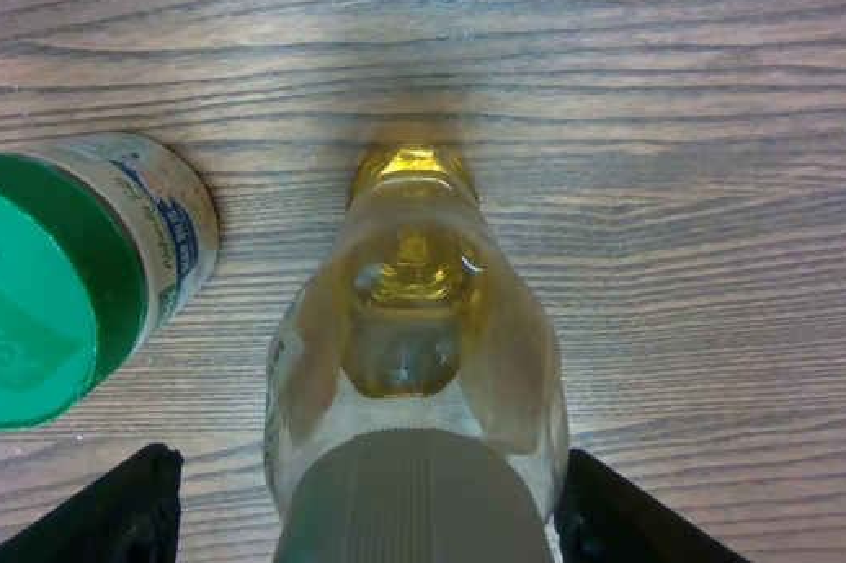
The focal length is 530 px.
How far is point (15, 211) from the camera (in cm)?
11.5
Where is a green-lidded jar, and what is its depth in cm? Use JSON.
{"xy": [41, 243], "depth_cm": 11.7}
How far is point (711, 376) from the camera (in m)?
0.207
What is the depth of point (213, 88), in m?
0.180
